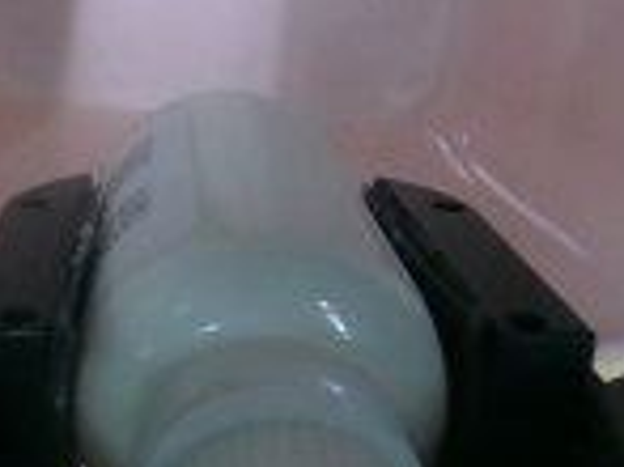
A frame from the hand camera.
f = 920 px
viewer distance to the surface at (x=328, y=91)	27 cm.
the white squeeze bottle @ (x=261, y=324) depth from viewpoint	8 cm.
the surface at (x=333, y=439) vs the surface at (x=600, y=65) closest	The surface at (x=333, y=439).
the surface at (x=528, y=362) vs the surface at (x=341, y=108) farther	The surface at (x=341, y=108).
